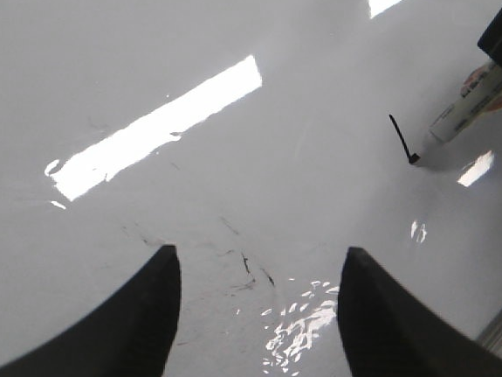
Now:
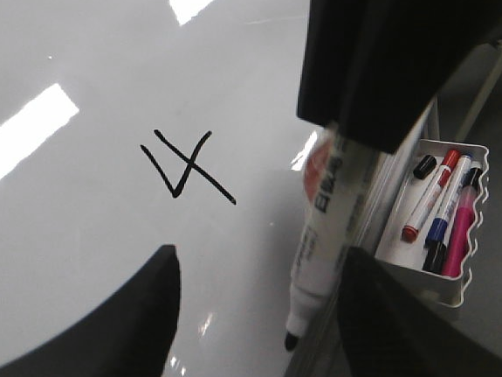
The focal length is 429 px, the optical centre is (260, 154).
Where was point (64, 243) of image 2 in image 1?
[329, 173]
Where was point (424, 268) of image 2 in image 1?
out of view
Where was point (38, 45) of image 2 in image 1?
[329, 20]
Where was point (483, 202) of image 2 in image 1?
out of view
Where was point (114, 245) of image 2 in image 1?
[363, 185]
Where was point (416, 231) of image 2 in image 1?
out of view
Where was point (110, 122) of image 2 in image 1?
[371, 90]
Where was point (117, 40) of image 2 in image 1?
[385, 24]
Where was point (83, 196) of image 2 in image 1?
[346, 142]
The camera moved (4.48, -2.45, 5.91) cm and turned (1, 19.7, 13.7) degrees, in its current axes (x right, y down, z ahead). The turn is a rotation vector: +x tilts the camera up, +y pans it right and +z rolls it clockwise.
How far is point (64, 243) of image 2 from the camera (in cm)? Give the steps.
Match in image 1: (329, 173)
Lens distortion: small
Without the rotation = (329, 173) rotated by (-1, -19.7, -13.7) degrees = (185, 181)
Disparity in x = 185 - 64 = 121 px
Pixels from centre = 185 - 260 = -75 px
Depth = (focal length * move right - pixels from centre * move ahead) / disparity = (429 * 4.48 - (-75) * 5.91) / 121 = (1921.92 - (-443.25)) / 121 = 2365.17 / 121 = 19.5 cm
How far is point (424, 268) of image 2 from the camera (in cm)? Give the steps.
Match in image 1: out of view, so can't triangulate
Depth by eye ~ 42.5 cm
